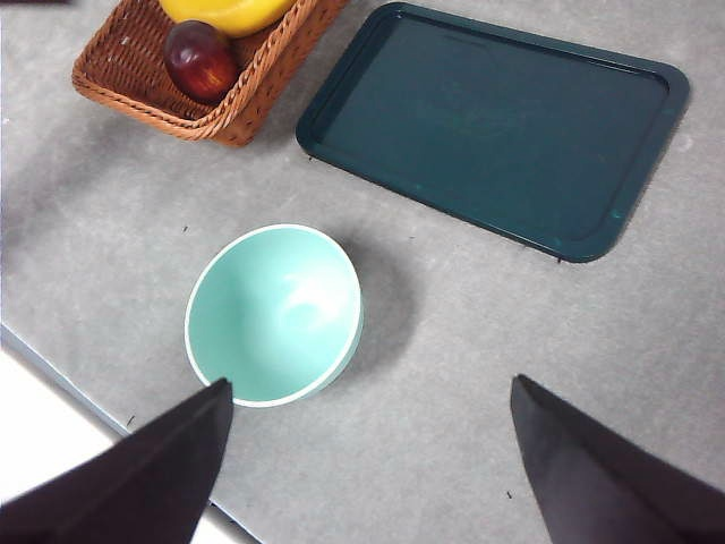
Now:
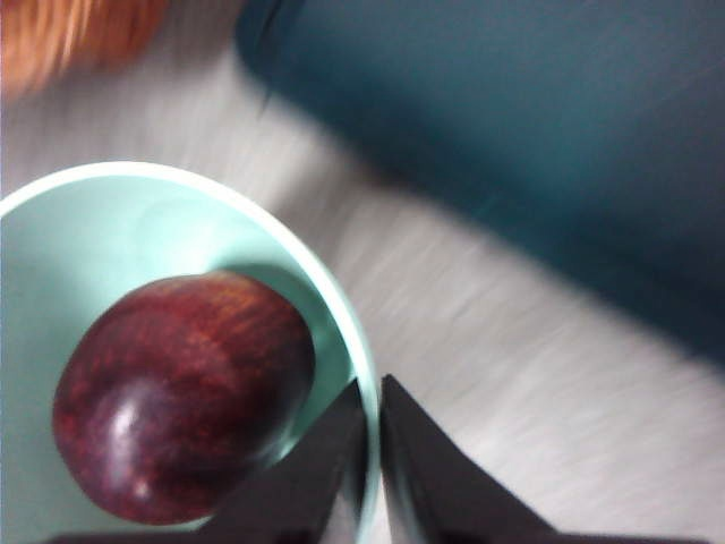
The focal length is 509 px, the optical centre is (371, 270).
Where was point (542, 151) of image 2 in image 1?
[453, 161]
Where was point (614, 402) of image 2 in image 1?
[494, 275]
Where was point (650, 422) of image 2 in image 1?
[513, 283]
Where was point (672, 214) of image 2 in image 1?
[516, 183]
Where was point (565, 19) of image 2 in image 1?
[462, 105]
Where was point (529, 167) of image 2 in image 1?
[447, 168]
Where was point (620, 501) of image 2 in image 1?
[500, 325]
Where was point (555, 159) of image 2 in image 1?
[460, 164]
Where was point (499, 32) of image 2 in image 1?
[431, 113]
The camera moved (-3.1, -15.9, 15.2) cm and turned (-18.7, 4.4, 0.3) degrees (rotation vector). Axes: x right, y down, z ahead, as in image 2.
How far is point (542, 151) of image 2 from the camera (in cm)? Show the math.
Same point in image 1: (453, 161)
Lens distortion: small
Without the rotation = (453, 161) rotated by (18.7, -4.4, -0.3) degrees = (420, -31)
Disparity in y = -31 − 151 = -182 px
Pixels from centre = -31 − 270 = -301 px
Depth = (focal length × move down − pixels from centre × move ahead) ÷ disparity = (509 × (-15.9) − (-301) × 15.2) ÷ (-182) = (-8093.1 − (-4575.2)) ÷ (-182) = -3517.9 ÷ (-182) = 19.3 cm
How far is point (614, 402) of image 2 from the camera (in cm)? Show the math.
Same point in image 1: (494, 275)
Lens distortion: small
Without the rotation = (494, 275) rotated by (18.7, -4.4, -0.3) degrees = (458, 104)
Disparity in y = 104 − 402 = -298 px
Pixels from centre = 104 − 270 = -166 px
Depth = (focal length × move down − pixels from centre × move ahead) ÷ disparity = (509 × (-15.9) − (-166) × 15.2) ÷ (-298) = (-8093.1 − (-2523.2)) ÷ (-298) = -5569.9 ÷ (-298) = 18.7 cm
